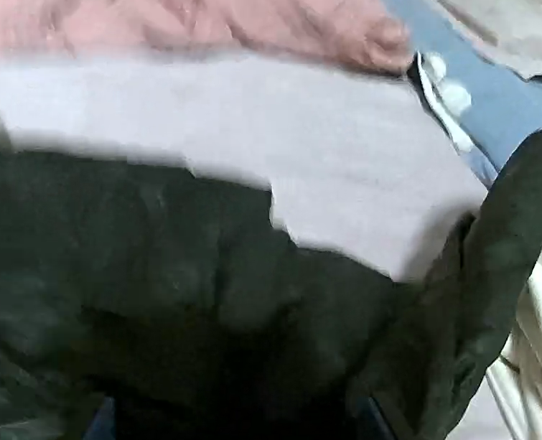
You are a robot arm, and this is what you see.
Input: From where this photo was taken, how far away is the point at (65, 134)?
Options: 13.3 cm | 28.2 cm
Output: 28.2 cm
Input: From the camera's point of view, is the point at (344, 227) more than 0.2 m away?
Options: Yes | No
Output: Yes
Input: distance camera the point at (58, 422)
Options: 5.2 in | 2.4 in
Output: 5.2 in
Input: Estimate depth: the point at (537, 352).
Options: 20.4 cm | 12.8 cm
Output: 20.4 cm
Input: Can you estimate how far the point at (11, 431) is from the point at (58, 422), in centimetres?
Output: 1.9 cm
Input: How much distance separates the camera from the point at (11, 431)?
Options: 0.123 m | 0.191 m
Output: 0.123 m
